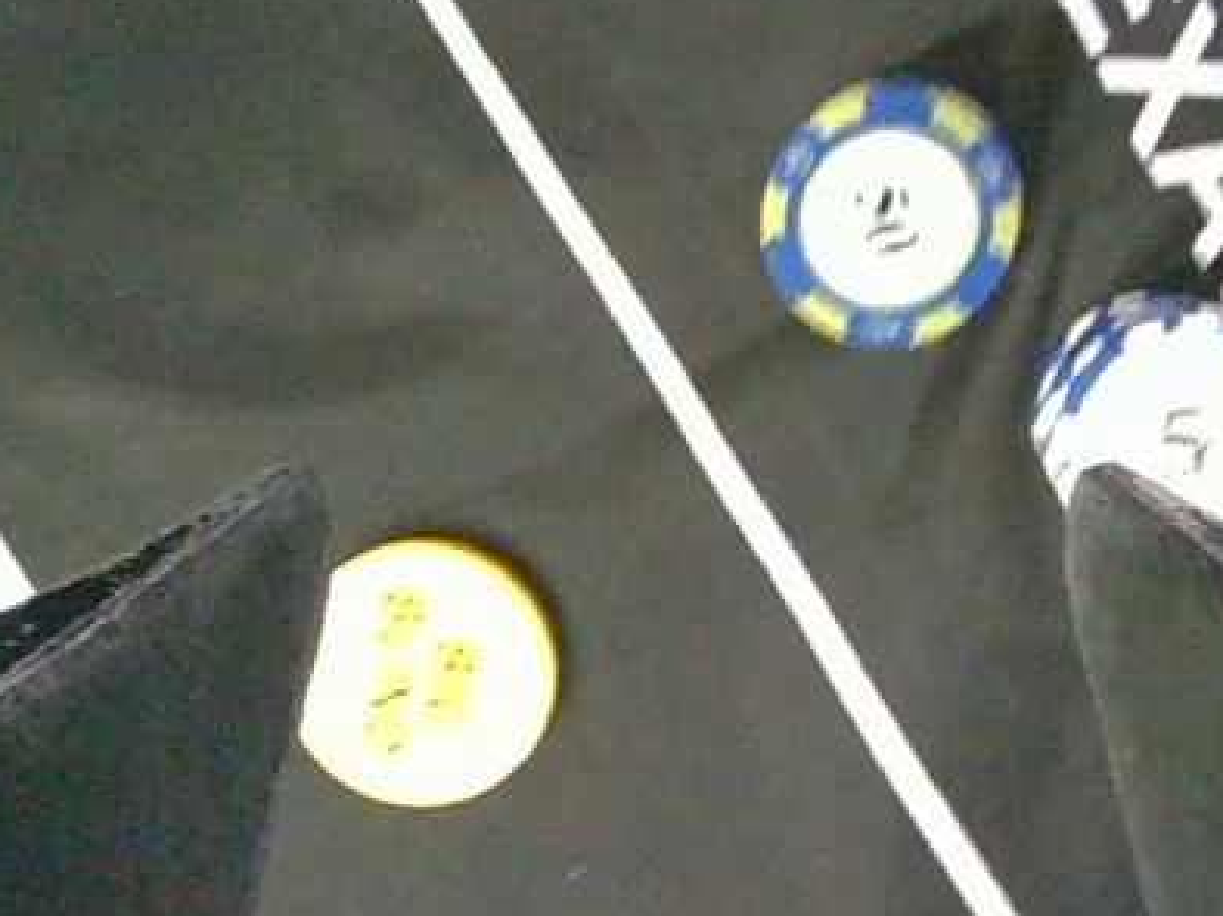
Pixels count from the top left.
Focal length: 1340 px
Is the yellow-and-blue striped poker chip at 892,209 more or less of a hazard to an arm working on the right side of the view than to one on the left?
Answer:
more
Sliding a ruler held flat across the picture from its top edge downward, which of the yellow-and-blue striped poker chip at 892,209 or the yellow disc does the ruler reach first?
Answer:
the yellow-and-blue striped poker chip
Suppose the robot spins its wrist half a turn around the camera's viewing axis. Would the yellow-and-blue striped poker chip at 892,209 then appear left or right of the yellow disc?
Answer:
left
